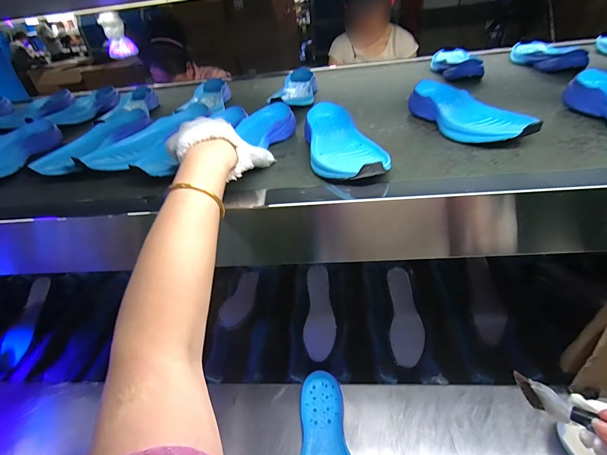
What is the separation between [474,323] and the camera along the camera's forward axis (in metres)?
0.74

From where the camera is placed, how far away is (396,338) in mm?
719

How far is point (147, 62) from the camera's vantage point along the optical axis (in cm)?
132.8

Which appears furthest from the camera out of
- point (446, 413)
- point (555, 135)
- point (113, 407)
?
point (446, 413)

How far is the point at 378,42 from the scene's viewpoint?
1.39 m

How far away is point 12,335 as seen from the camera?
0.83m

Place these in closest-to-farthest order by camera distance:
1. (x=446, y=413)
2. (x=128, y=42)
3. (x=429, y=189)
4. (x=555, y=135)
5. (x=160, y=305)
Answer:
(x=160, y=305), (x=429, y=189), (x=555, y=135), (x=446, y=413), (x=128, y=42)

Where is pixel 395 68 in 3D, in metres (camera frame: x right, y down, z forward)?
(0.271, -0.468, 0.938)

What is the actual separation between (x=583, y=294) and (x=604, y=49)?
0.66m

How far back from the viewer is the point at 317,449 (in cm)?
52.7

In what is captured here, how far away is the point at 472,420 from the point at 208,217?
57.6 centimetres

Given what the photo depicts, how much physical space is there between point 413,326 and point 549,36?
1.75 metres

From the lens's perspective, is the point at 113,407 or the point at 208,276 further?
the point at 208,276

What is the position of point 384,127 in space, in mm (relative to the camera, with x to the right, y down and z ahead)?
(142, -176, 562)

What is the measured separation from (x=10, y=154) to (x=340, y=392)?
0.75 m

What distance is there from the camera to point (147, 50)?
1.29 metres

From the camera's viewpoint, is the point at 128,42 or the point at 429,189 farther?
the point at 128,42

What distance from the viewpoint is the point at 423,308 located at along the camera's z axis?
75.4cm

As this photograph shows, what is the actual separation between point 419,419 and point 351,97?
2.192 ft

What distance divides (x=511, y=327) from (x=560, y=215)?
0.931ft

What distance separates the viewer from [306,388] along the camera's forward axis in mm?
598

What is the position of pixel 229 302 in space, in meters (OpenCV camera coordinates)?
(-0.182, 0.186, 0.785)

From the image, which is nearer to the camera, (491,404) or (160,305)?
(160,305)
